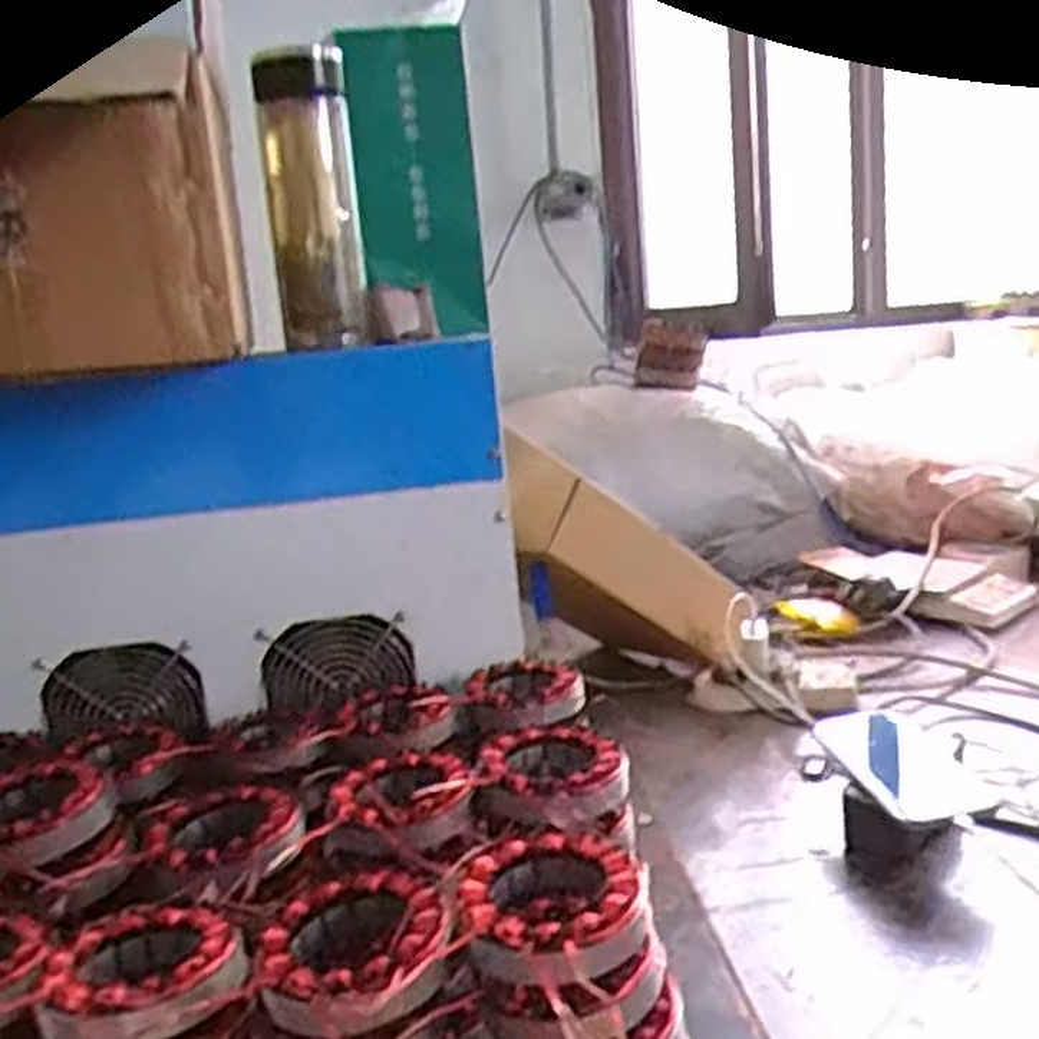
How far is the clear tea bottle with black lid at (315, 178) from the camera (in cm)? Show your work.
Edge pixels: (293, 46), (331, 347)
Actual span ≈ 23.3 cm
Span in pixels = √((331 − 293)² + (347 − 46)²) = 303 px
Focal length ≈ 1040 px
Distance = focal length × actual span / span in pixels = 1040 × 23.3 / 303 = 80.0 cm
